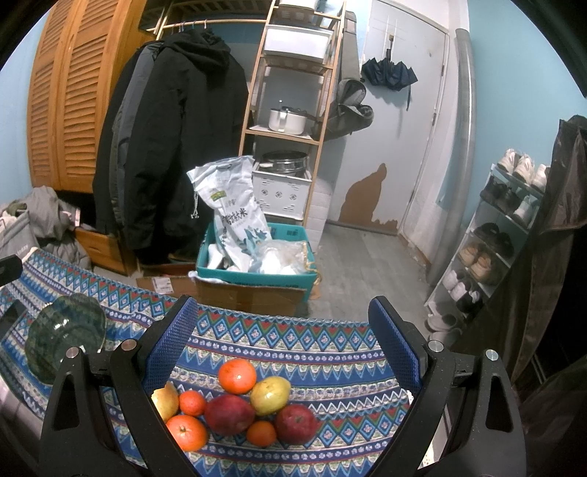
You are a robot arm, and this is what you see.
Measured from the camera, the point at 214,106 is 0.658 m away.
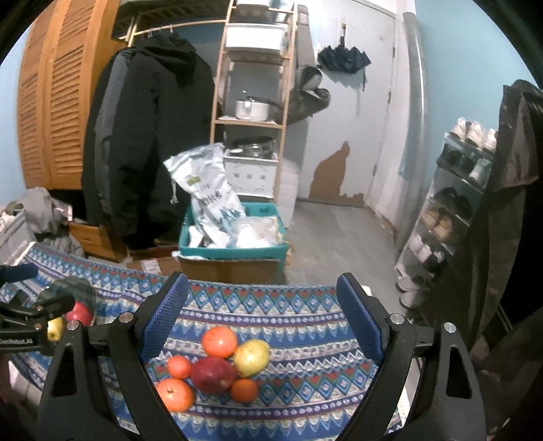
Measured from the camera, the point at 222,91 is 0.932 m away.
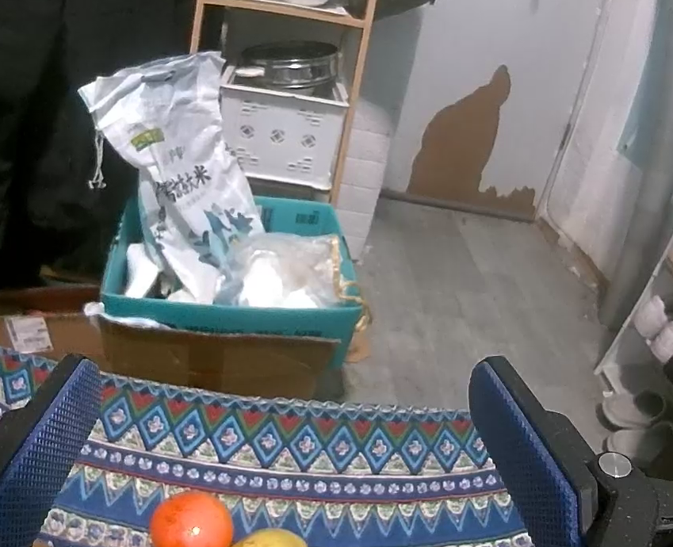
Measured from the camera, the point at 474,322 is 1.321 m away.
